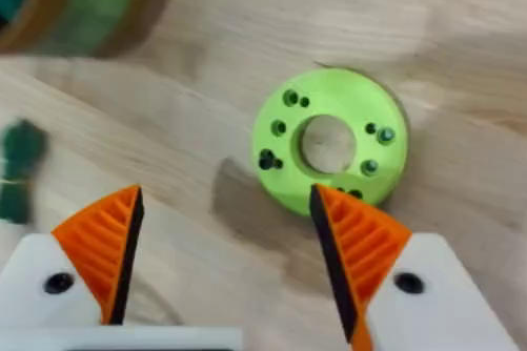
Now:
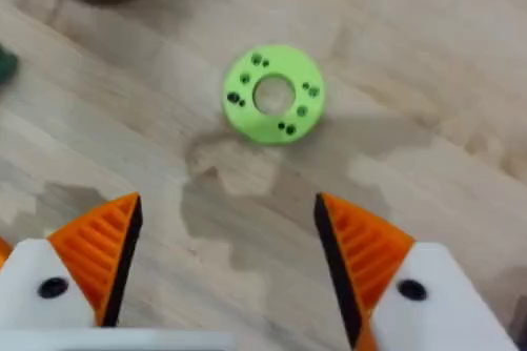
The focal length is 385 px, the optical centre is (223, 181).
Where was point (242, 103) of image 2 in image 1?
[279, 164]
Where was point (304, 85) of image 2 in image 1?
[368, 128]
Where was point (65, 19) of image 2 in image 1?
[80, 82]
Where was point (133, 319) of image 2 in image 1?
out of view
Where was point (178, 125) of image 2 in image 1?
[209, 193]
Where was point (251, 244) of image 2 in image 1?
[322, 349]
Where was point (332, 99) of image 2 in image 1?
[426, 140]
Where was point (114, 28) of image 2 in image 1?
[125, 83]
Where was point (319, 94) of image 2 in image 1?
[395, 137]
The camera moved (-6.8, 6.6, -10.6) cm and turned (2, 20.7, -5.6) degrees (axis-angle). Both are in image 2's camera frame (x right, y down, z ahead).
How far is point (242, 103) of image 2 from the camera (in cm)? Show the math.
Same point in image 1: (279, 164)
Lens distortion: small
Corrected for the turn = (279, 164) rotated by (-2, -20.7, 5.6) degrees = (139, 176)
Shift in x = 139 − 242 = -103 px
Pixels from centre = 139 − 223 = -84 px
Depth = (focal length × move right − pixels from centre × move ahead) ÷ shift = (385 × (-6.8) − (-84) × (-10.6)) ÷ (-103) = (-2618 − 890.4) ÷ (-103) = -3508.4 ÷ (-103) = 34.1 cm
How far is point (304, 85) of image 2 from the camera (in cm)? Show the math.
Same point in image 1: (368, 128)
Lens distortion: small
Corrected for the turn = (368, 128) rotated by (-2, -20.7, 5.6) degrees = (226, 152)
Shift in x = 226 − 304 = -78 px
Pixels from centre = 226 − 223 = 3 px
Depth = (focal length × move right − pixels from centre × move ahead) ÷ shift = (385 × (-6.8) − 3 × (-10.6)) ÷ (-78) = (-2618 − (-31.8)) ÷ (-78) = -2586.2 ÷ (-78) = 33.2 cm
